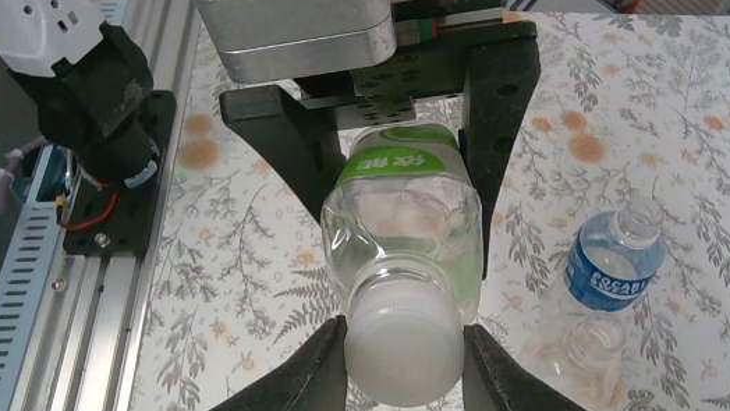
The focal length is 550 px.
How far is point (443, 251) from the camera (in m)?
0.171
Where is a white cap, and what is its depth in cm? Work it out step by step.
Location: (404, 350)
Opposite edges: (404, 279), (404, 406)
Size in the image = 406 - 279 = 127 px
Actual size ≈ 3.4 cm
Depth = focal length * actual size / size in the image = 550 * 3.4 / 127 = 14.7 cm
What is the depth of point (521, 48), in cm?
16.9
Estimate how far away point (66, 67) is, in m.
0.389
